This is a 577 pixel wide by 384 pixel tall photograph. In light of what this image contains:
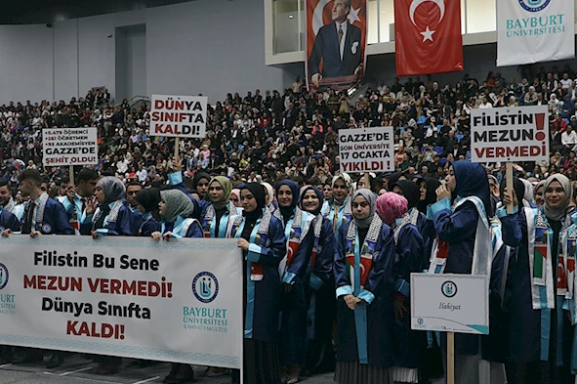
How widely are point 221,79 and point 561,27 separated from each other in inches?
570

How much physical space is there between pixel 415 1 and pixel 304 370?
18.8m

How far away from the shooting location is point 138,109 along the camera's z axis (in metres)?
32.7

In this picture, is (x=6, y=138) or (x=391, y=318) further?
(x=6, y=138)

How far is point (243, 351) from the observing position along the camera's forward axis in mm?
6824

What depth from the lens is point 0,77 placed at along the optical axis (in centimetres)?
3800

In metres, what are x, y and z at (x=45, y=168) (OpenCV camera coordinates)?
(-8.29, -0.80, 27.47)

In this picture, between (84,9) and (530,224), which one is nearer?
(530,224)

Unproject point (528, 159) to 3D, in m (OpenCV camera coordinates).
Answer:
(1.95, -0.26, 6.36)

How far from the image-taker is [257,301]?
22.5 ft

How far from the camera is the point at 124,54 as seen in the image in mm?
35329

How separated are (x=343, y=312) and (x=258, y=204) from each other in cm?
130

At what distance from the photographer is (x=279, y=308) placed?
705cm

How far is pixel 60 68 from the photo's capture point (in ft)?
121

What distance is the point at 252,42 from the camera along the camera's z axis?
31.1 metres

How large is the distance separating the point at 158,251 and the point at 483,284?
126 inches

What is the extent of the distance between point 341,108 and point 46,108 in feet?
48.9

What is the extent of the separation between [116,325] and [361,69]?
63.8 ft

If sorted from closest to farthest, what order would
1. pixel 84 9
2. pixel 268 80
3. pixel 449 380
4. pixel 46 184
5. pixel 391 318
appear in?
pixel 449 380
pixel 391 318
pixel 46 184
pixel 268 80
pixel 84 9

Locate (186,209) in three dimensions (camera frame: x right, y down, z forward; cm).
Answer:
(-96, 17, 759)

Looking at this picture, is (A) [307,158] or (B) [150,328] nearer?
(B) [150,328]

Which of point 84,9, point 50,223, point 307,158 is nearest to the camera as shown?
point 50,223

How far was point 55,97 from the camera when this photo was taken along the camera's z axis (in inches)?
1458
